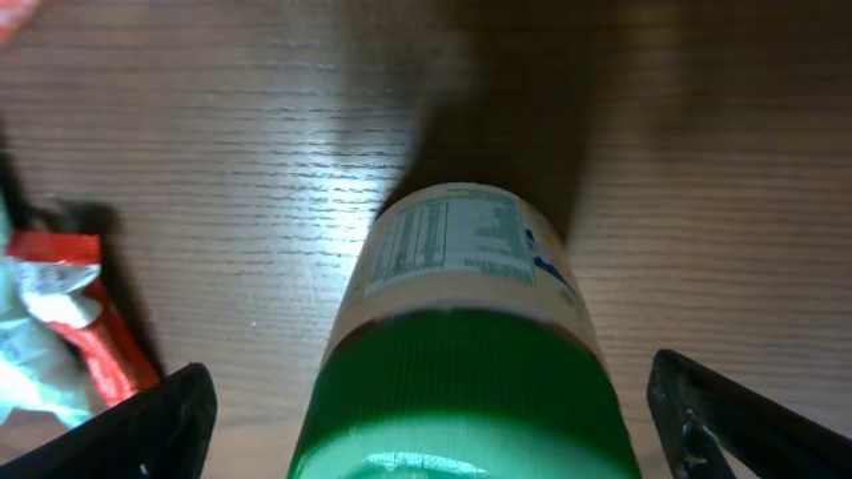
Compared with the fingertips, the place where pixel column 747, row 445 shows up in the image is lower.
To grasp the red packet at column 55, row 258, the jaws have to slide left.
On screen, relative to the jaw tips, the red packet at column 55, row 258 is higher.
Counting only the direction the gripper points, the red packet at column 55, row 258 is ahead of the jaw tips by 0.05 m.
